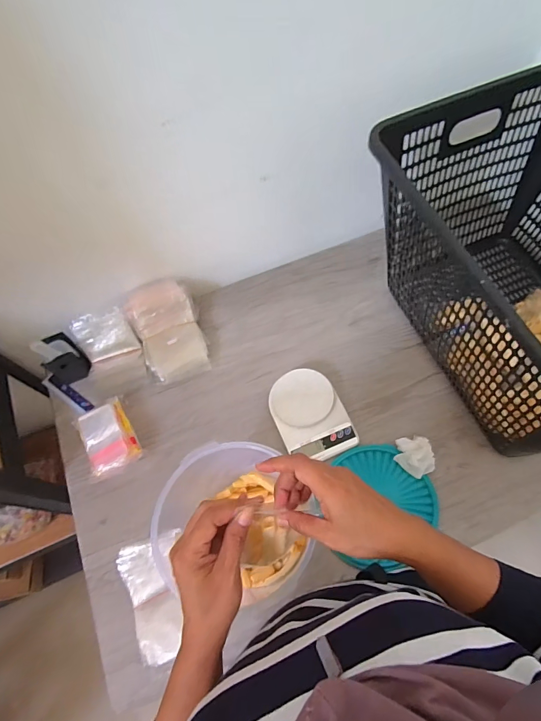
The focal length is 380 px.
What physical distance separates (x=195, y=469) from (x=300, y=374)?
10.00 inches

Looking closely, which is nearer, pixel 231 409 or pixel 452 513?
pixel 452 513

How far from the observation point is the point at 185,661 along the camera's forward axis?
12.03 inches

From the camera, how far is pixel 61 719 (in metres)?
1.188

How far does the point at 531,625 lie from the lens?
291mm

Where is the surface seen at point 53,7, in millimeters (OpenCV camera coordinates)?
(-312, -508, 680)

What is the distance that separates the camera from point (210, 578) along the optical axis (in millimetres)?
310

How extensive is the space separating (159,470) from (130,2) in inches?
29.77

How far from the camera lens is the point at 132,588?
0.572m

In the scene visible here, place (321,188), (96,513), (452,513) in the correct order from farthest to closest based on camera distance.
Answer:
(321,188) → (96,513) → (452,513)

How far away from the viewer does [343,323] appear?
790 mm

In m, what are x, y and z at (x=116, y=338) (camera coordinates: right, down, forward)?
(-0.297, -0.032, 0.794)

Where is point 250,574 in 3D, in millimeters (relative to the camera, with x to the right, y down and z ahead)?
(-31, 342, 554)

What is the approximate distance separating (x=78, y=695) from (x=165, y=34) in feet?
6.053

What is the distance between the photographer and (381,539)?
11.61 inches

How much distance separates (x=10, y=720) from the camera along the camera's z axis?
3.813ft

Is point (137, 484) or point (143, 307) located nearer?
point (137, 484)

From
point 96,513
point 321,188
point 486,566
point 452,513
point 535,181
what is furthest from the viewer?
point 321,188

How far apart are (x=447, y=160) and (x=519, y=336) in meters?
0.411

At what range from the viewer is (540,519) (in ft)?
3.598

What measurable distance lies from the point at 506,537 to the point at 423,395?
2.925 ft

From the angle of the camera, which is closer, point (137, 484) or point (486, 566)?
point (486, 566)

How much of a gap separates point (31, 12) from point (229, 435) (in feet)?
2.294
